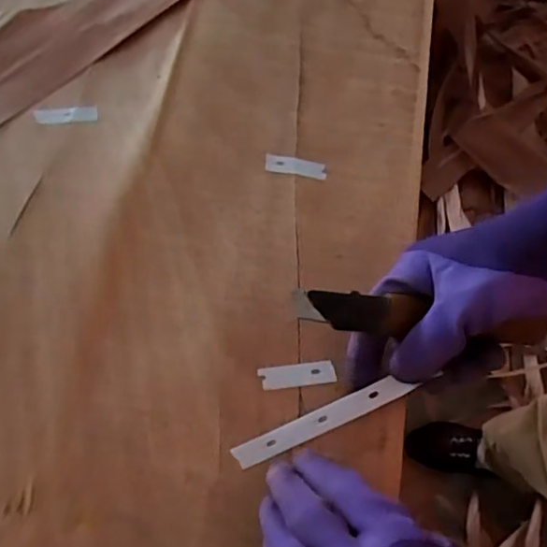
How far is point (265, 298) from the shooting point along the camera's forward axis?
0.373m

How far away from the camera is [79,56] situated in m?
0.462

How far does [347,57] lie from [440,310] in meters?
0.251

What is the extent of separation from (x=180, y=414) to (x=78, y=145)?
21.6cm

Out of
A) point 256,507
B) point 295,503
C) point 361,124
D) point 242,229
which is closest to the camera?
point 295,503

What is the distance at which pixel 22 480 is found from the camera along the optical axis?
0.334m

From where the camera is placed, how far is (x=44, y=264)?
38.9cm

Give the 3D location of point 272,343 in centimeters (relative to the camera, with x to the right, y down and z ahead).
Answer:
(-0.1, 4.4, 36.2)

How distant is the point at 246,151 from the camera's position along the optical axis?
422mm

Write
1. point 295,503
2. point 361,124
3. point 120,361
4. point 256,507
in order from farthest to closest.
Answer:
point 361,124 > point 120,361 > point 256,507 > point 295,503

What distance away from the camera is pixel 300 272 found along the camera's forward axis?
0.382m

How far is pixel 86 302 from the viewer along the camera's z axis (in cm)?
37.6

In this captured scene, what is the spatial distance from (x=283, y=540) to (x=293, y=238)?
0.189m

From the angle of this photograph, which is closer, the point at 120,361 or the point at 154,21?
the point at 120,361

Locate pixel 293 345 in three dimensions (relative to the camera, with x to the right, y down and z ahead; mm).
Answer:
(12, 45, 362)

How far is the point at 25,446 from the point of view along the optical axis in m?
0.340

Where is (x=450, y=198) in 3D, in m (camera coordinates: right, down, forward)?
(0.405, -0.171, 1.332)

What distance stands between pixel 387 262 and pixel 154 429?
184mm

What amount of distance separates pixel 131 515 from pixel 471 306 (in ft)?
0.713

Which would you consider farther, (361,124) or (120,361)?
(361,124)

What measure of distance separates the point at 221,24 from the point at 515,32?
1285 millimetres

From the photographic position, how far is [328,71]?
457mm

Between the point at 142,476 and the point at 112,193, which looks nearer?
the point at 142,476
